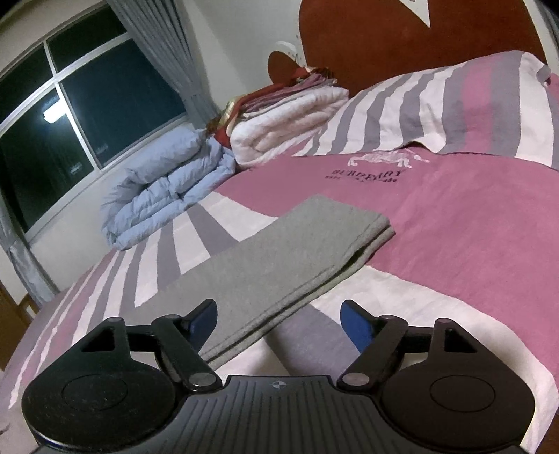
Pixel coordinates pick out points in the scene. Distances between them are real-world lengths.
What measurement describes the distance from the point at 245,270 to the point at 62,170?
1.88 meters

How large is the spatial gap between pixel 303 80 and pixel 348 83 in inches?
7.34

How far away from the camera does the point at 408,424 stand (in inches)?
1.49

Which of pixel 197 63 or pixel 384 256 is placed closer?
pixel 384 256

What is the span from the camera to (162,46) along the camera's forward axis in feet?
4.25

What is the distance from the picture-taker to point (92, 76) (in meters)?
1.23

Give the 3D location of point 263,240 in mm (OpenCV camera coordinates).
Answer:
(-21, -3, 348)

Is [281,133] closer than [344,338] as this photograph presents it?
No

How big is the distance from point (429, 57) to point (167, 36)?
1.73 metres

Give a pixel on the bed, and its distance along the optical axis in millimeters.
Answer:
(472, 244), 174 millimeters

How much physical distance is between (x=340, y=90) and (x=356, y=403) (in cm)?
111.1

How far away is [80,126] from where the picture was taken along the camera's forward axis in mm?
1298

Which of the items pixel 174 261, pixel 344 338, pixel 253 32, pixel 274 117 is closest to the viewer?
pixel 344 338

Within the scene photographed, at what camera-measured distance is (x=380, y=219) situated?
0.24 metres

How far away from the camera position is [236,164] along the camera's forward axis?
0.91 meters

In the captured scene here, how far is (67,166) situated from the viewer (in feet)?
4.33

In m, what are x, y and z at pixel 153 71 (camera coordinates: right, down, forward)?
(-0.925, -1.259, 1.435)

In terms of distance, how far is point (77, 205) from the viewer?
4.487 ft
